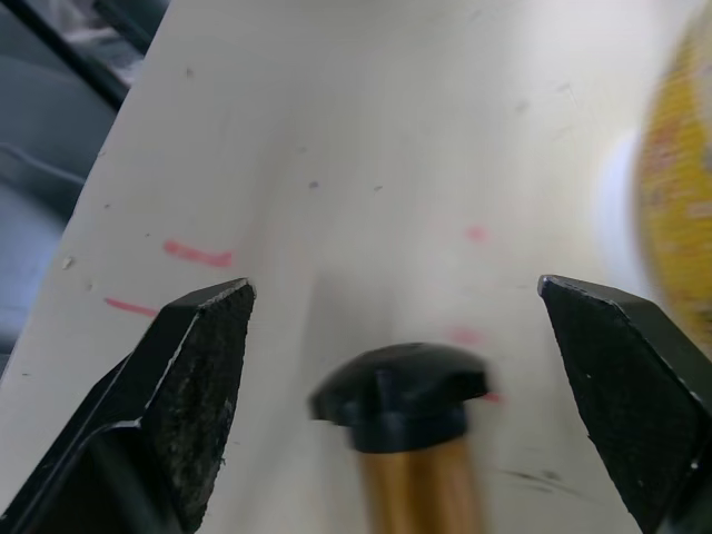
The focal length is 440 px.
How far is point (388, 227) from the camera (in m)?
0.145
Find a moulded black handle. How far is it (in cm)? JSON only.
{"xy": [398, 395], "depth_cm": 10.1}
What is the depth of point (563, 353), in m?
0.094
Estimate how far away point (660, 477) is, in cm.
6.4
